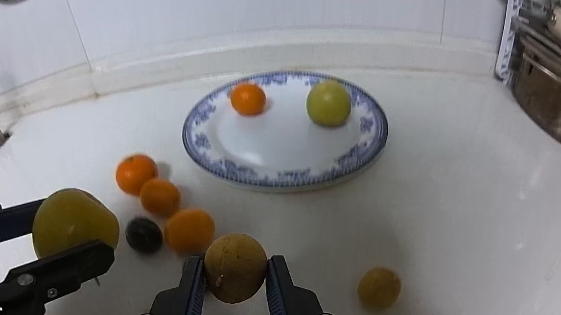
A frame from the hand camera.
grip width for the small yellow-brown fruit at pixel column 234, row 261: 0.9 inches
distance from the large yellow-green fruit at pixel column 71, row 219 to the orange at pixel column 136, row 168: 5.4 inches
